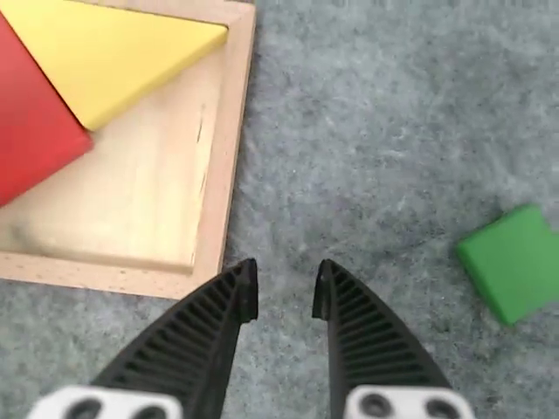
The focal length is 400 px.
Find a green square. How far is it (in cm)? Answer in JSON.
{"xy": [509, 257], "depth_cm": 16.0}
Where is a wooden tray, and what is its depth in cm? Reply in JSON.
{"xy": [128, 220], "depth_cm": 16.4}
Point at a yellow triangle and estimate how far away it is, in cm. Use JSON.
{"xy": [103, 56], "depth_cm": 16.2}
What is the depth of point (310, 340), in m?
0.163
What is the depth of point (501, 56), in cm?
17.7
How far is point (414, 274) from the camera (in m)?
0.167
